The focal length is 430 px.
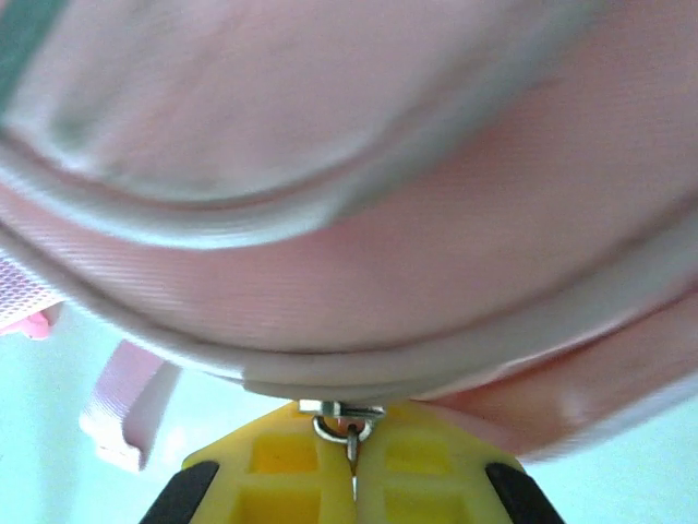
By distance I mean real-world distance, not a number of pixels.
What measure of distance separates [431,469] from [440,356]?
19 mm

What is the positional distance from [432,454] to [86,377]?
0.208 meters

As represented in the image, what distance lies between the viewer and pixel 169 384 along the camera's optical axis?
0.201 m

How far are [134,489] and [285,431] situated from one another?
195mm

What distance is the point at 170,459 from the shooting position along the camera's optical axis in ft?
0.687

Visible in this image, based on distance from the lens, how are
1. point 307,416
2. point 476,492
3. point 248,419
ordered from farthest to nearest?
point 248,419 → point 307,416 → point 476,492

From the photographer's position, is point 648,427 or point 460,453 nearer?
point 460,453

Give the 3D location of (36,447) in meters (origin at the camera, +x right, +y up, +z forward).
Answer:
(-0.167, -0.100, 0.229)

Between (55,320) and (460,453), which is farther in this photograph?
(55,320)

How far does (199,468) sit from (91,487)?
21.7cm

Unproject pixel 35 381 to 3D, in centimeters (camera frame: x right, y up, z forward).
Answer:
(-16.4, -6.3, 22.4)

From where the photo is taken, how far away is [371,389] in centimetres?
7.0

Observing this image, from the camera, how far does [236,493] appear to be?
5.7cm

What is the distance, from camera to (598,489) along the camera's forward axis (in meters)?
0.166

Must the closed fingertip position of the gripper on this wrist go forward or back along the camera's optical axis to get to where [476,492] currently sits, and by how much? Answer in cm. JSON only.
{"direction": "back", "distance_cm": 3.7}

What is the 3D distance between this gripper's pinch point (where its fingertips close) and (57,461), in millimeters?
218

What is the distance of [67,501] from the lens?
0.229 metres

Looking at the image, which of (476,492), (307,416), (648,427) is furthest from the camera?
(648,427)

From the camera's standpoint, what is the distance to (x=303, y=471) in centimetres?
6.9

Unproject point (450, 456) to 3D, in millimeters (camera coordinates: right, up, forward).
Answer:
(16, -30, 67)

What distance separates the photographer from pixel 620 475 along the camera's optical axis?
0.163m

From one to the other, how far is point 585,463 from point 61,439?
0.251 meters

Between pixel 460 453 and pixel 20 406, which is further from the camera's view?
pixel 20 406

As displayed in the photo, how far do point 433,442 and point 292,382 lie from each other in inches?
1.00

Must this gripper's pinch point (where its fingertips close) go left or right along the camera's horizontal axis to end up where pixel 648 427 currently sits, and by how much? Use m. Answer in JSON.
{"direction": "right", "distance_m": 0.112}

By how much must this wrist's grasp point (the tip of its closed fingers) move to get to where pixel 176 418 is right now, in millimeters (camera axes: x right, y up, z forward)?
(-84, -42, 112)

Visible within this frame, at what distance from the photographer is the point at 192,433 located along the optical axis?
0.204m
